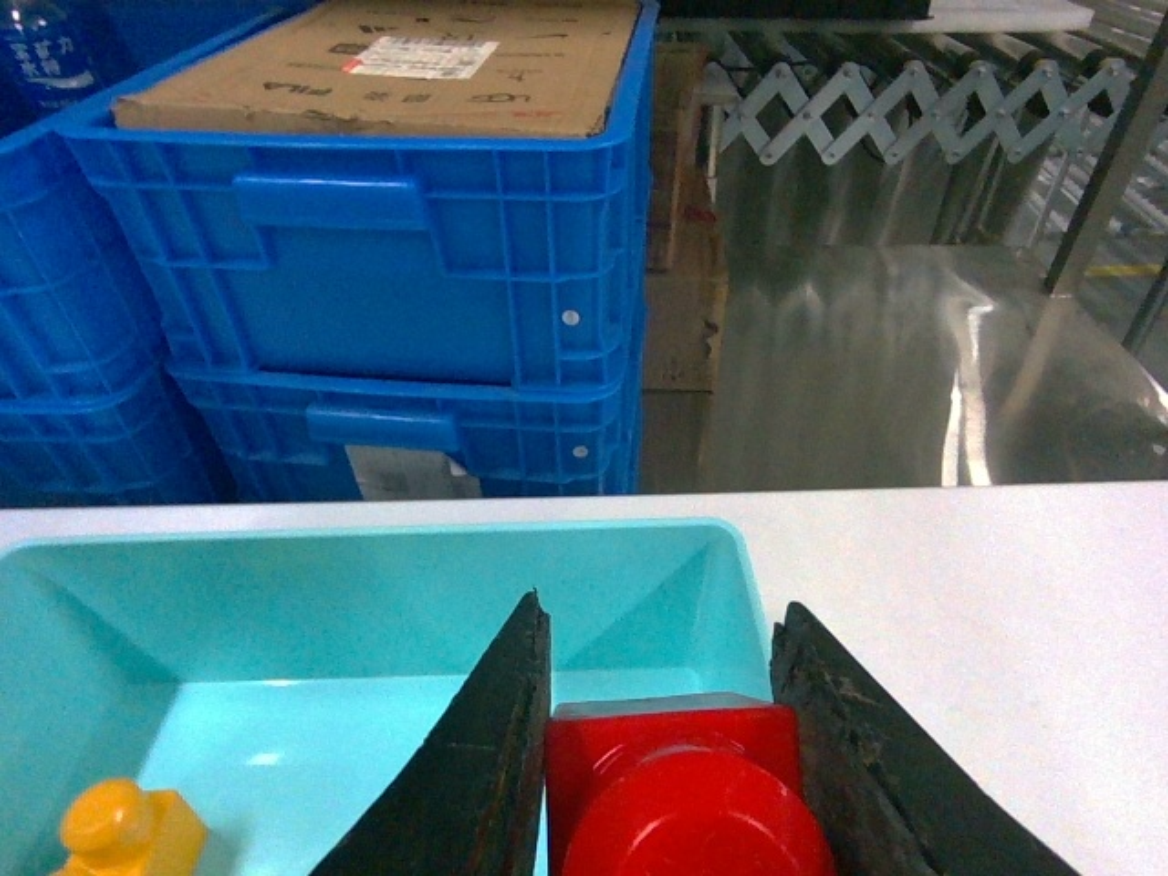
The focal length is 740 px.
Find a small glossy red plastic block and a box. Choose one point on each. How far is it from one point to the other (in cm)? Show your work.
Small glossy red plastic block: at (676, 785), depth ≈ 7.1 cm
Box: at (384, 68), depth ≈ 52.7 cm
Difference in the image plane ≈ 35.1 cm
Depth difference = 52.7 − 7.1 = 45.6 cm
Straight-line distance = √(difference in the image plane² + depth difference²) = √(35.1² + 45.6²) = 57.5 cm
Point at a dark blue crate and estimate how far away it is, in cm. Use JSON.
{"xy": [457, 260], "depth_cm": 42.6}
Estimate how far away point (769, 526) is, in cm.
45.9
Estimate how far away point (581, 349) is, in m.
0.463
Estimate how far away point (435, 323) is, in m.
0.458
